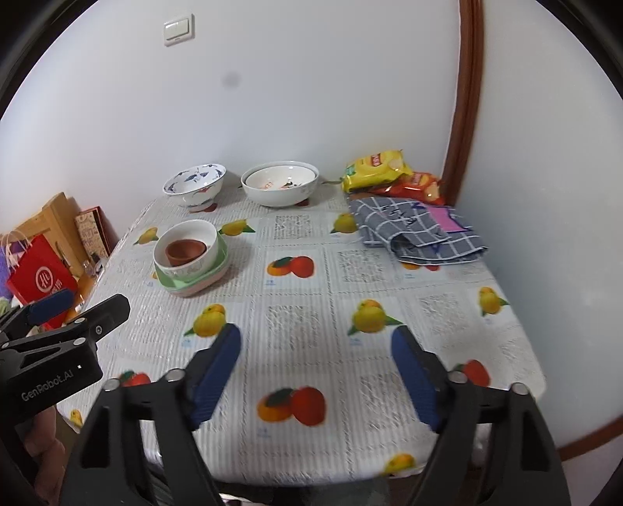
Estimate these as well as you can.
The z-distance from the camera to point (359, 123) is 58.7 centimeters.
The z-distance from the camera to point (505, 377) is 25.8 centimeters.
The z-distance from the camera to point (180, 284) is 34.8 centimeters.
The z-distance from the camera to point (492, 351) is 29.4 centimeters.
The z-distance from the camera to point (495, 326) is 32.6 centimeters.
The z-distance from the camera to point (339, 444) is 22.2 centimeters.
